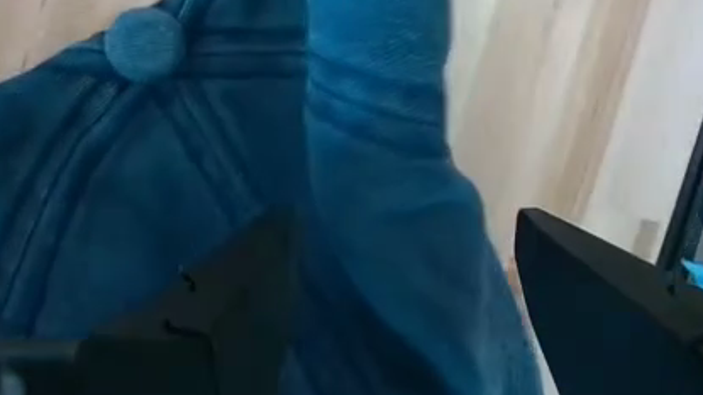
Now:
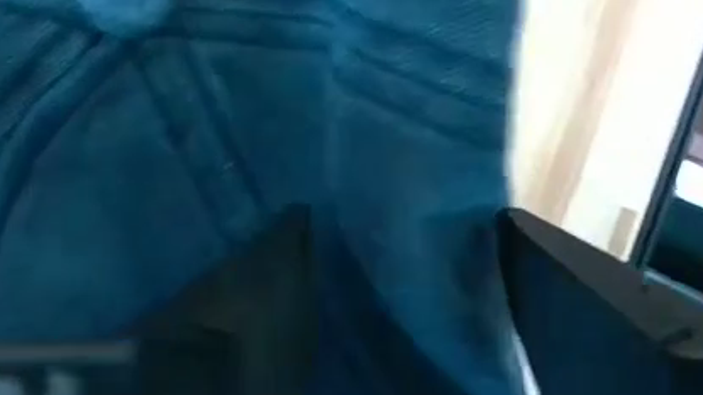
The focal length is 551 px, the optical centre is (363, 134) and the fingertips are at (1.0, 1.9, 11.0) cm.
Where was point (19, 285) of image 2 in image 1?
[76, 277]
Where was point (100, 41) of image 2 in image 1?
[128, 87]
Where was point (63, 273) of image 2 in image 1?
[110, 268]
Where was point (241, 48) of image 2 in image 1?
[243, 82]
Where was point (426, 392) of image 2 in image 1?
[410, 384]
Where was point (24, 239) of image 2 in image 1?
[79, 243]
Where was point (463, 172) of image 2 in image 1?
[409, 177]
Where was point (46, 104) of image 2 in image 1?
[91, 138]
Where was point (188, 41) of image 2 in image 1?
[199, 80]
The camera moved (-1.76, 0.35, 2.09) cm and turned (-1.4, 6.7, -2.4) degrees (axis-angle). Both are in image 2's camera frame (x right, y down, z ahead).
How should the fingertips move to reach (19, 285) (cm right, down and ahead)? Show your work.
Same point in image 1: (76, 277)
Lens distortion: too large to triangulate
Depth by eye ≈ 9.3 cm
Right of the camera = (x − centre x) × depth / focal length = (19 − 363) × 9.3 / 551 = -5.8 cm
Down from the camera = (y − centre y) × depth / focal length = (285 − 134) × 9.3 / 551 = 2.5 cm
From the fingertips = (right, down, depth) − fingertips = (-5.8, 2.5, 9.3) − (1.0, 1.9, 11.0) = (-6.8, 0.6, -1.7) cm
Would closing now pinch that exact spot? no
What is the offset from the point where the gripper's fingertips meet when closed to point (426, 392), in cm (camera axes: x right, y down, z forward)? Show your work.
Same point in image 1: (410, 384)
Lens distortion: small
Corrected for the turn = (410, 384) rotated by (1.4, -6.7, 2.4) degrees = (335, 368)
Parallax in x = 335 − 426 = -91 px
Pixels from centre = 335 − 363 = -28 px
Depth = (focal length × move right − pixels from centre × move ahead) / parallax = (551 × (-1.76) − (-28) × 2.09) / (-91) = (-969.76 − (-58.52)) / (-91) = -911.24 / (-91) = 10.0 cm
Right of the camera = (x − centre x) × depth / focal length = (426 − 363) × 10.0 / 551 = 1.1 cm
Down from the camera = (y − centre y) × depth / focal length = (392 − 134) × 10.0 / 551 = 4.7 cm
From the fingertips = (right, down, depth) − fingertips = (1.1, 4.7, 10.0) − (1.0, 1.9, 11.0) = (0.1, 2.8, -1.0) cm
Would closing now pinch that exact spot? no
